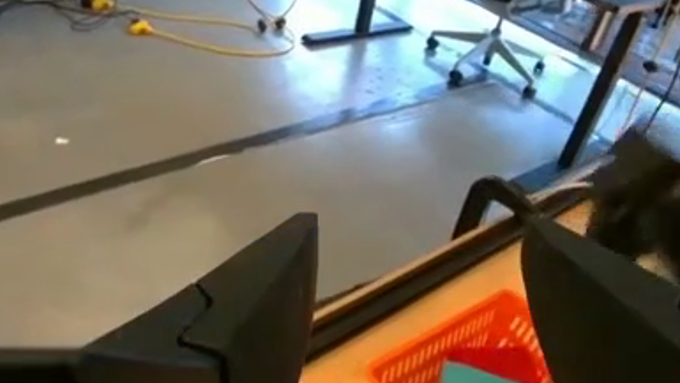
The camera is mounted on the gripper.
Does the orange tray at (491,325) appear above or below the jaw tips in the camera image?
In the camera image, the orange tray at (491,325) is below the jaw tips.
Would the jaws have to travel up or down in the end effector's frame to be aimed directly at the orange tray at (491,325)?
The gripper should go down.
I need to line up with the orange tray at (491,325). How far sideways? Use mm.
Maybe 91 mm to the right.
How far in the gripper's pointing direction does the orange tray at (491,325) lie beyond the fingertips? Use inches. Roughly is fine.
11 in in the pointing direction.
